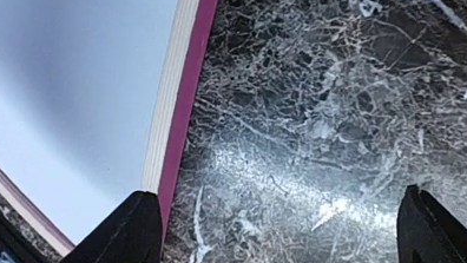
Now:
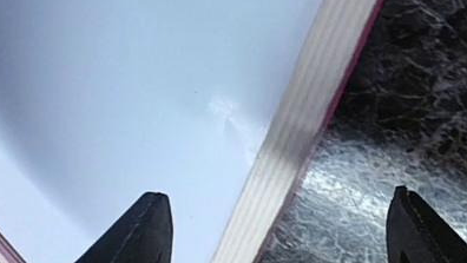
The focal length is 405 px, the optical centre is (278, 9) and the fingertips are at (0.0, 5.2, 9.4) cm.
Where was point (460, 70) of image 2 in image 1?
[266, 14]
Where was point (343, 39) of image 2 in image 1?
[192, 2]
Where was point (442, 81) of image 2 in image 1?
[258, 22]
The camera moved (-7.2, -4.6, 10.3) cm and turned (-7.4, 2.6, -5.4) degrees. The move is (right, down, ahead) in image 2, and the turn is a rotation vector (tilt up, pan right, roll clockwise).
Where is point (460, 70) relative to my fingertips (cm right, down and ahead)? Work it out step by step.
Same point in image 1: (266, 14)
Lens distortion: significant, but it mostly cancels in the depth
Without the rotation = (266, 14) rotated by (7.4, -2.6, 5.4) degrees = (249, -41)
Disparity in x = 249 - 460 = -211 px
Pixels from centre = 249 - 278 = -29 px
Depth = (focal length × move right - pixels from centre × move ahead) / disparity = (405 × (-7.2) - (-29) × 10.3) / (-211) = (-2916 - (-298.7)) / (-211) = -2617.3 / (-211) = 12.4 cm
Right of the camera ≈ 6.0 cm
Down from the camera ≈ 2.0 cm
From the fingertips = (right, down, depth) - fingertips = (6.0, 2.0, 12.4) - (0.0, 5.2, 9.4) = (6.0, -3.2, 3.0) cm
Between the fingers? no
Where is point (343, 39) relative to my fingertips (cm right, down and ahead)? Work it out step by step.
Same point in image 1: (192, 2)
Lens distortion: small
Without the rotation = (192, 2) rotated by (7.4, -2.6, 5.4) degrees = (175, -60)
Disparity in x = 175 - 343 = -168 px
Pixels from centre = 175 - 278 = -103 px
Depth = (focal length × move right - pixels from centre × move ahead) / disparity = (405 × (-7.2) - (-103) × 10.3) / (-168) = (-2916 - (-1060.9)) / (-168) = -1855.1 / (-168) = 11.0 cm
Right of the camera = (x - centre x) × depth / focal length = (343 - 278) × 11.0 / 405 = 1.8 cm
Down from the camera = (y - centre y) × depth / focal length = (39 - 9) × 11.0 / 405 = 0.8 cm
From the fingertips = (right, down, depth) - fingertips = (1.8, 0.8, 11.0) - (0.0, 5.2, 9.4) = (1.8, -4.4, 1.6) cm
Between the fingers? no
